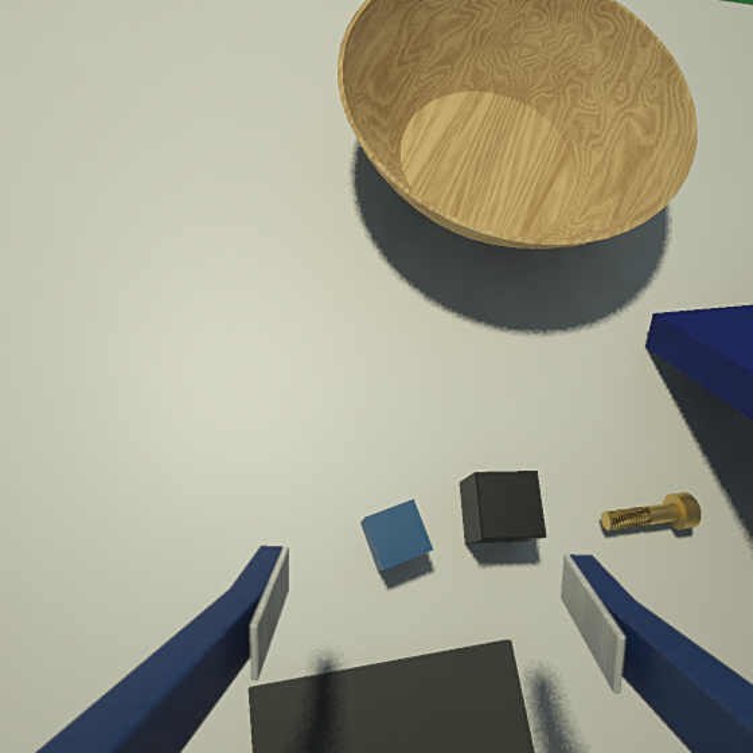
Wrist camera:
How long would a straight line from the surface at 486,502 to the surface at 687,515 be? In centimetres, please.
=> 9 centimeters
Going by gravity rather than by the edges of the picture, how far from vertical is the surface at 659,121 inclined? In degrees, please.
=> 31°
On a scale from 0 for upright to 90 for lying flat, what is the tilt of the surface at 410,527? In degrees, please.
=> 90°
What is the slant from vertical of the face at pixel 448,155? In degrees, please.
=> 90°
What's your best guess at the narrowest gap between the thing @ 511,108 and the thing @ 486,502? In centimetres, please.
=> 9 centimeters
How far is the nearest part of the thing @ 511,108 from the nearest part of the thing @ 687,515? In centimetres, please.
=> 11 centimeters
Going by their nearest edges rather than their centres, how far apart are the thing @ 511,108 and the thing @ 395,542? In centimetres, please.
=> 11 centimeters
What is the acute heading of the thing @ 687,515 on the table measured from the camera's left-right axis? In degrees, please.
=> 8°
